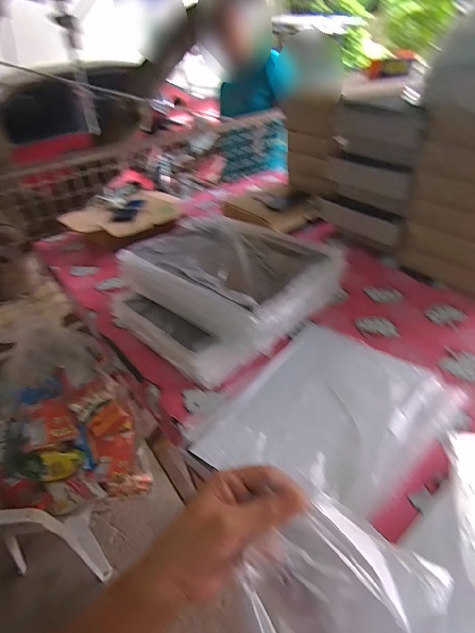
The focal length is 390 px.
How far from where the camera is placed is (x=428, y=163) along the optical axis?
885 millimetres

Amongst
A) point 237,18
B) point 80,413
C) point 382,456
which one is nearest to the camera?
point 382,456

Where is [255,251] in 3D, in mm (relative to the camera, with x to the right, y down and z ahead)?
(40, -141, 845)

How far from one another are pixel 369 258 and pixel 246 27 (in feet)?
5.293

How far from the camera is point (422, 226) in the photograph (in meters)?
0.948

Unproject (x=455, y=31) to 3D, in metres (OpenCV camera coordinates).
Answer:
(0.428, -0.560, 0.763)

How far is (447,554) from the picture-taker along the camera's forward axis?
0.408 metres

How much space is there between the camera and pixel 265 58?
214.8cm

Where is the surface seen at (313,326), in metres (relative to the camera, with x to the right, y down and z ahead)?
(0.162, 0.022, 0.824)

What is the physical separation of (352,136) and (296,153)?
8.66 inches

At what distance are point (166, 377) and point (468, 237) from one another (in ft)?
2.402

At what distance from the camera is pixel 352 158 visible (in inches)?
43.47

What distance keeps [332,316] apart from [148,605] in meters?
0.692

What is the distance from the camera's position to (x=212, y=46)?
1.945 meters

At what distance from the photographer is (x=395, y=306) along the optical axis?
2.944ft

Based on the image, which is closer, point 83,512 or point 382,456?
point 382,456

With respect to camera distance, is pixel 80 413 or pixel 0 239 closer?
pixel 80 413

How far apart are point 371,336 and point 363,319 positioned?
0.051m

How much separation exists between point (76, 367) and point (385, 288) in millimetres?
887

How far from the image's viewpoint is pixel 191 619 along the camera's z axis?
113.0cm

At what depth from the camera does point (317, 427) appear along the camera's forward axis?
63.3 cm

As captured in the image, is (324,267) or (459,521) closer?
(459,521)

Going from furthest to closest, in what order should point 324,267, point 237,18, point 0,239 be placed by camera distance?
point 237,18, point 0,239, point 324,267
